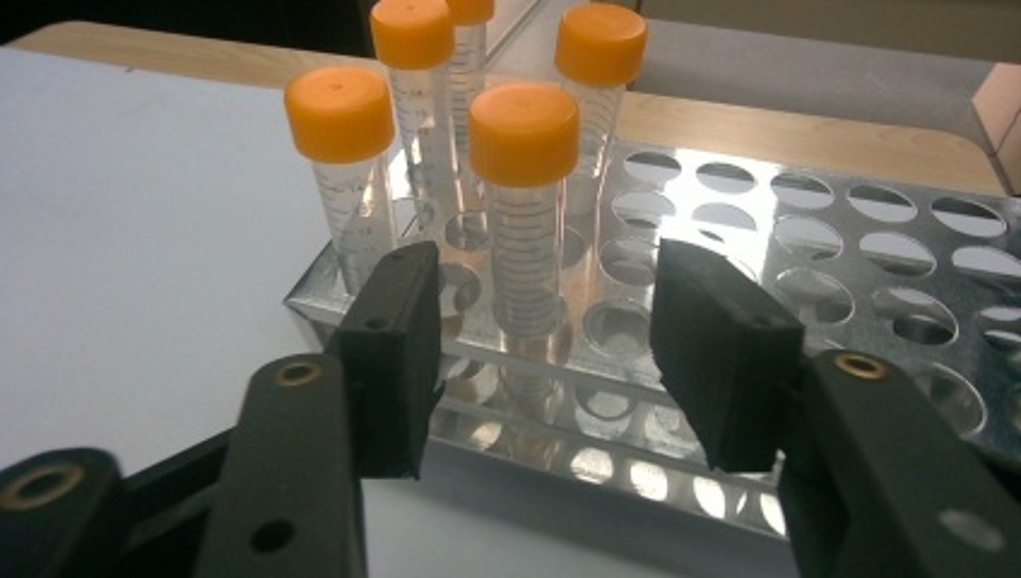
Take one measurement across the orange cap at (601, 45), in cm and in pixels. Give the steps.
True size: about 1.9 cm
Edges: (560, 39), (641, 51)
Apparent size = sqrt((641 - 560)^2 + (51 - 39)^2) = 82 px
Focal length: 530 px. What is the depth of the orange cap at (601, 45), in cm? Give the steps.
Distance from the camera = focal length * true size / apparent size = 530 * 1.9 / 82 = 12.3 cm
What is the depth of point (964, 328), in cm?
12.7
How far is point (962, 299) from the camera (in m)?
0.13
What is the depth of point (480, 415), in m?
0.15
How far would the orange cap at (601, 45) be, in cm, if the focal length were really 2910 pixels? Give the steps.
Distance from the camera = focal length * true size / apparent size = 2910 * 1.9 / 82 = 67.4 cm
